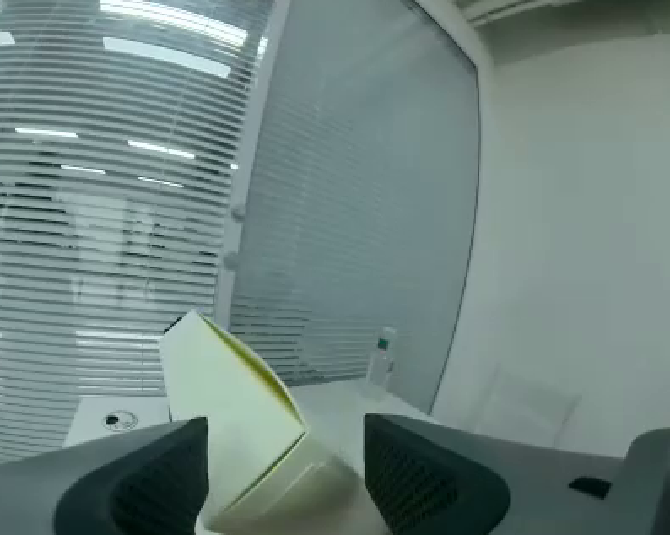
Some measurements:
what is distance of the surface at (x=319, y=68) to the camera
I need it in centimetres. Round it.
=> Looks like 63 cm.
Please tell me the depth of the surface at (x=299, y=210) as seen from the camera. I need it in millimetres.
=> The depth is 626 mm.
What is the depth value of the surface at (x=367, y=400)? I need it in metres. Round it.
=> It's roughly 0.66 m from the lens.
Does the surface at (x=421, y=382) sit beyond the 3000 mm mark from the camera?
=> No.
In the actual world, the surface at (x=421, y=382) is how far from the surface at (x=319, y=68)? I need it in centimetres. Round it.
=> My estimate is 122 cm.
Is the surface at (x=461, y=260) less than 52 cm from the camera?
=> No.
